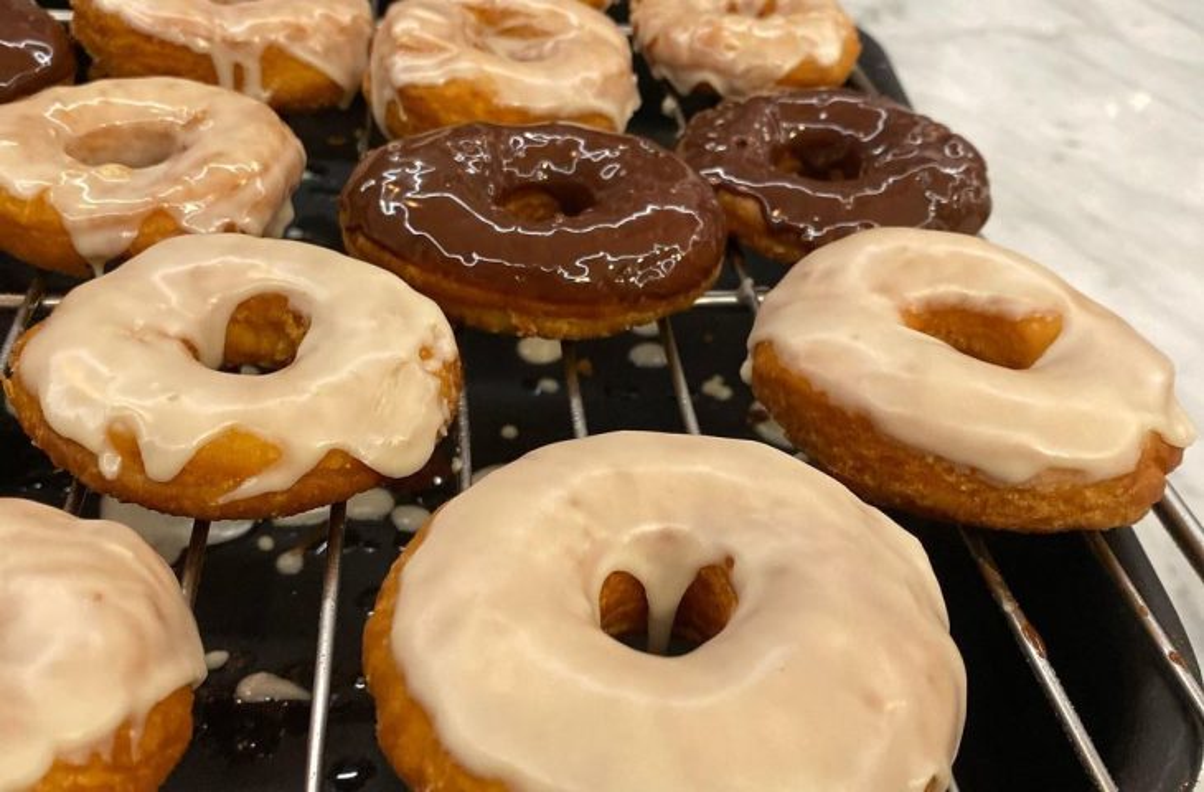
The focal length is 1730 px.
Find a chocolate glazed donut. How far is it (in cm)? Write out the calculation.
Position in the image: (538, 226)
Endpoints: (340, 207), (723, 246)
Size in the image = √((723 − 340)² + (246 − 207)²) = 385 px
Real size ≈ 8.6 cm
Depth = focal length × real size ÷ size in the image = 1730 × 8.6 ÷ 385 = 38.6 cm
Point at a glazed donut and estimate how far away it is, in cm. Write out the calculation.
Position in the image: (967, 385)
Endpoints: (759, 315), (1178, 457)
Size in the image = √((1178 − 759)² + (457 − 315)²) = 442 px
Real size ≈ 8.9 cm
Depth = focal length × real size ÷ size in the image = 1730 × 8.9 ÷ 442 = 34.8 cm
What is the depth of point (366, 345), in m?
0.346
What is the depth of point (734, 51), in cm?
46.9
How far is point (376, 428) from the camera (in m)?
0.339
